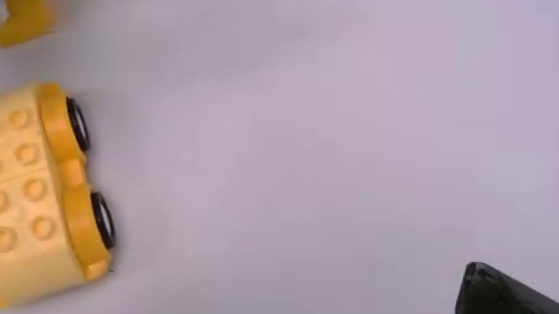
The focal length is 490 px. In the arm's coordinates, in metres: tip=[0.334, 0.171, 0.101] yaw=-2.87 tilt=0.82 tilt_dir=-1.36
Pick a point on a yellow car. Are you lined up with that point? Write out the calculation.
Yellow car: at (39, 235)
Going straight down, the gripper lands at: (204, 300)
Error right in the image: about -0.066 m
Error up in the image: about 0.024 m
Image right, in the arm's axes = (cos(yaw), sin(yaw)) = (cos(-2.87), sin(-2.87)) = (-0.963, -0.268)
Image up, in the arm's axes = (-sin(yaw), cos(yaw)) = (0.268, -0.963)
Move = error right * image right + error up * image up = -0.066 * (-0.963, -0.268) + 0.024 * (0.268, -0.963) = (0.070, -0.005) m
Target = tip + move = (0.334, 0.171) + (0.070, -0.005) = (0.404, 0.166) m
Distance to move = sqrt(0.070^2 + (-0.005)^2) = 0.070 m
Lined up (within 0.02 m)? 0.070 >= 0.02, so no
